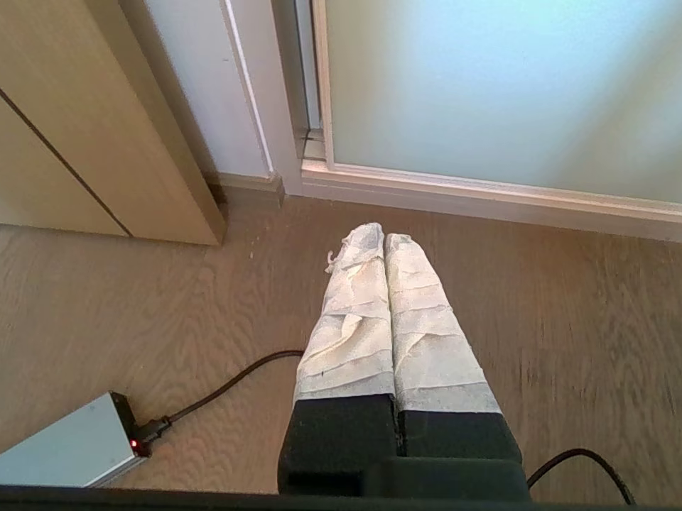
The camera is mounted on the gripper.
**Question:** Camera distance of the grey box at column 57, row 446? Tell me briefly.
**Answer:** Roughly 0.612 m from the viewpoint.

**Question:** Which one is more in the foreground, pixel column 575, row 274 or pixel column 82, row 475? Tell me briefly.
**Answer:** The closer one is pixel column 82, row 475.

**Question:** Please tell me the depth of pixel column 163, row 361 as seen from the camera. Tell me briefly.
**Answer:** Pixel column 163, row 361 sits about 0.710 m away.

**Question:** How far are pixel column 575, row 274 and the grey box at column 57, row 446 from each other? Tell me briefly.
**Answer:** Roughly 0.819 m.

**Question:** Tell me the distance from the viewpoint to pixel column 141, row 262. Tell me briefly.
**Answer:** It's about 0.780 m away.

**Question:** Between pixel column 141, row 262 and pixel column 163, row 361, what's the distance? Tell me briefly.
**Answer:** It comes to 0.179 m.

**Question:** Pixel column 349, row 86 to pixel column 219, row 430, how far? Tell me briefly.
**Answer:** They're about 0.517 m apart.

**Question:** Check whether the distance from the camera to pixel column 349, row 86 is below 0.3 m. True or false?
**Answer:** false

